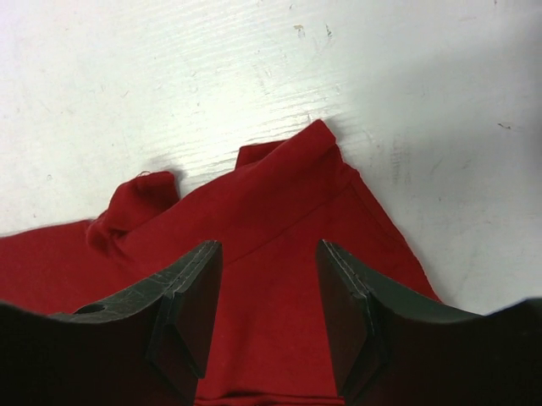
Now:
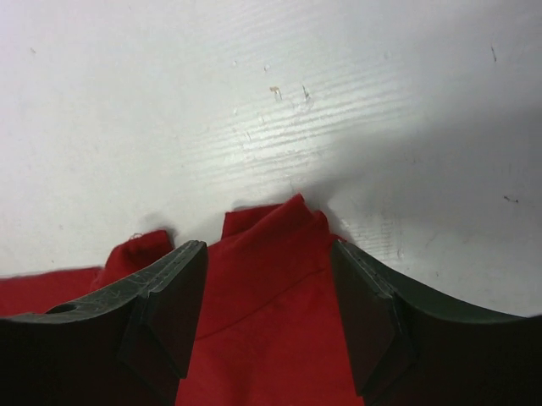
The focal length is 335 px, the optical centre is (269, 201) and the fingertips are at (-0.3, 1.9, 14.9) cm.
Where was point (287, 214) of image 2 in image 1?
[302, 150]
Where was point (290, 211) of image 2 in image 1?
[305, 147]
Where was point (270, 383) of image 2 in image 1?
[274, 325]
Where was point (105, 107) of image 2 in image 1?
[116, 44]
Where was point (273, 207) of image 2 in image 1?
[287, 143]
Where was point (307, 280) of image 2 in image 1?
[320, 210]
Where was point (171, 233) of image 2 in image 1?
[177, 175]
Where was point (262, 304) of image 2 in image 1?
[274, 237]
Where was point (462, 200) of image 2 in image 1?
[464, 128]
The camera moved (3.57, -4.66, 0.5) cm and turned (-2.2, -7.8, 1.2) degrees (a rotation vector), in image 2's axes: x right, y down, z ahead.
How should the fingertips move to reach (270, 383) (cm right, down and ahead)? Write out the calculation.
Match in image 1: (274, 325)
Lens distortion: small
Corrected for the turn = (274, 325) rotated by (2.2, 7.8, -1.2) degrees = (322, 311)
Shift in y = 311 − 383 = -72 px
Pixels from centre = 311 − 201 = 110 px
Depth = (focal length × move down − pixels from centre × move ahead) / shift = (335 × (-4.66) − 110 × 0.5) / (-72) = (-1561.1 − 55) / (-72) = -1616.1 / (-72) = 22.4 cm
Right of the camera ≈ 0.1 cm
Down from the camera ≈ 12.3 cm
From the fingertips = (right, down, depth) − fingertips = (0.1, 12.3, 22.4) − (-0.3, 1.9, 14.9) = (0.4, 10.4, 7.5) cm
Between the fingers? no
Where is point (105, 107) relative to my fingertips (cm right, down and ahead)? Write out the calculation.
Match in image 1: (116, 44)
Lens distortion: small
Corrected for the turn = (116, 44) rotated by (2.2, 7.8, -1.2) degrees = (163, 39)
Shift in y = 39 − 107 = -68 px
Pixels from centre = 39 − 201 = -162 px
Depth = (focal length × move down − pixels from centre × move ahead) / shift = (335 × (-4.66) − (-162) × 0.5) / (-68) = (-1561.1 − (-81)) / (-68) = -1480.1 / (-68) = 21.8 cm
Right of the camera ≈ -10.8 cm
Down from the camera ≈ -6.2 cm
From the fingertips = (right, down, depth) − fingertips = (-10.8, -6.2, 21.8) − (-0.3, 1.9, 14.9) = (-10.5, -8.1, 6.9) cm
Between the fingers? no
